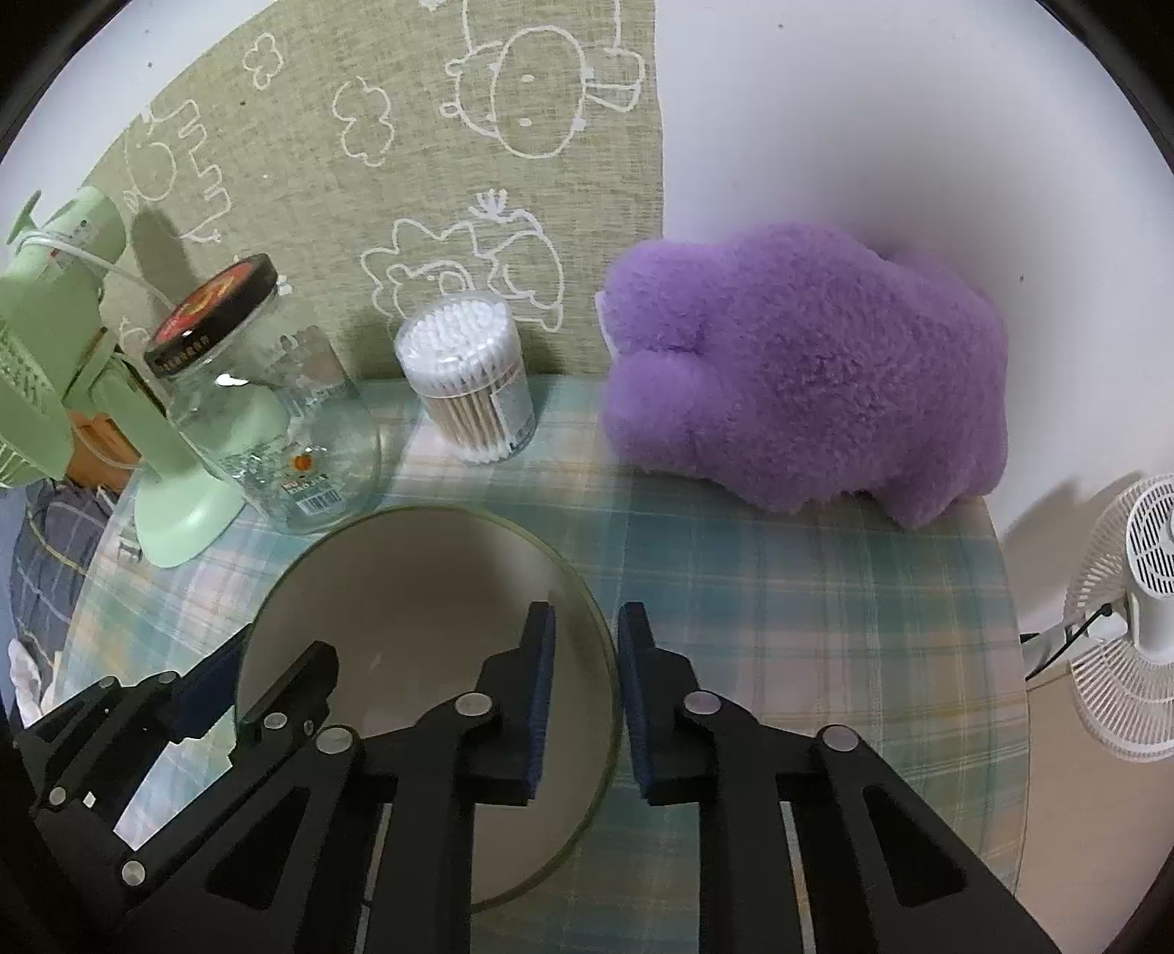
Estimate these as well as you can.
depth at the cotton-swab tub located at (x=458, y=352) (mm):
182
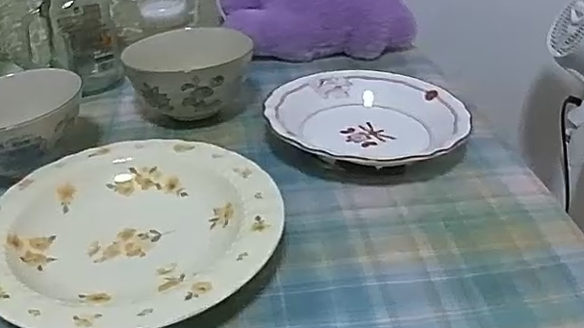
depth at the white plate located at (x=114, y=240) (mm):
397
